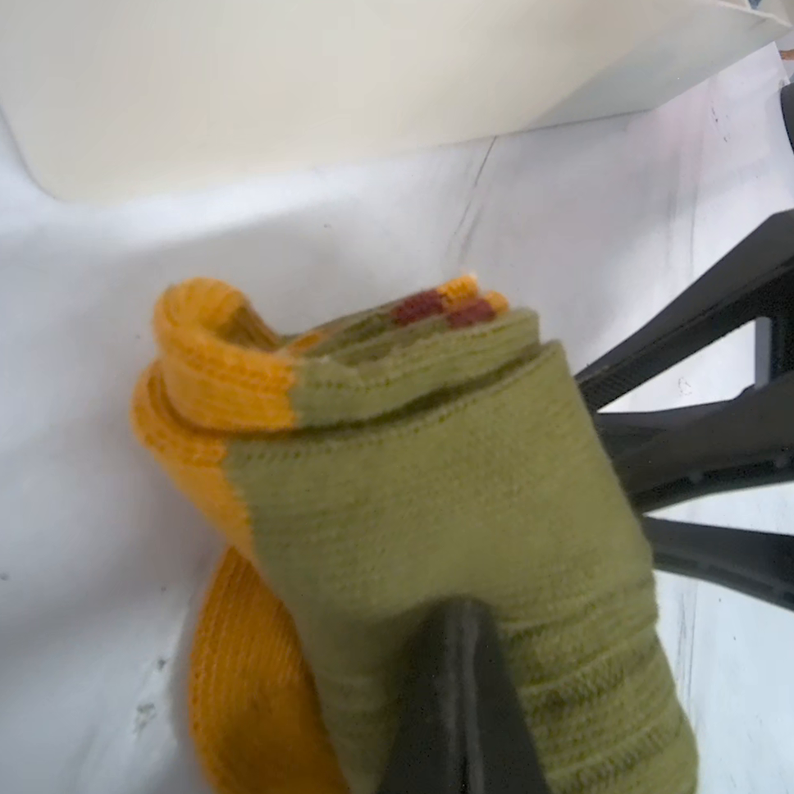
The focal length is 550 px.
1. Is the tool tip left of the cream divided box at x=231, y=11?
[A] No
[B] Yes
[A] No
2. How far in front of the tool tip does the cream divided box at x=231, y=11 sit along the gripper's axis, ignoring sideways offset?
11 mm
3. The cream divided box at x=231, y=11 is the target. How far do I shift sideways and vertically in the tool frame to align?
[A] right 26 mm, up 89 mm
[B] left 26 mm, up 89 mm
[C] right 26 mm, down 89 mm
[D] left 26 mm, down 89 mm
[B] left 26 mm, up 89 mm
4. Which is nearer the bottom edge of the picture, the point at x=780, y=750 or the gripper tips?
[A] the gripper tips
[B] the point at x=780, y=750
[B] the point at x=780, y=750
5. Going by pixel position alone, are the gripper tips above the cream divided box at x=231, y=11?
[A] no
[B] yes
[A] no
